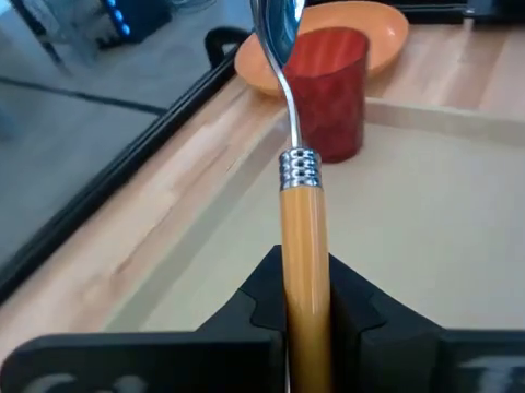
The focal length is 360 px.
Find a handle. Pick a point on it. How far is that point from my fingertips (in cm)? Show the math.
Where the fingertips would meet: at (296, 262), depth ≈ 11.0 cm
Handle: at (305, 241), depth ≈ 8.3 cm
Ahead = object depth - fingertip depth = 8.3 - 11.0 = -2.7 cm
Right of the fingertips ≈ 0.0 cm
Down from the fingertips ≈ -0.9 cm
Total distance = √(ahead² + right² + down²) = √((-2.7)² + 0.0² + (-0.9)²) = 2.8 cm
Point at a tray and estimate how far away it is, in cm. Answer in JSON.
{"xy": [468, 198], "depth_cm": 31.5}
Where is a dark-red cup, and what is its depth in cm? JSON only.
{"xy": [317, 81], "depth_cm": 30.6}
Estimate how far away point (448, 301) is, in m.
0.263
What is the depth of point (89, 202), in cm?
43.2
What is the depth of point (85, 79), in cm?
311.9
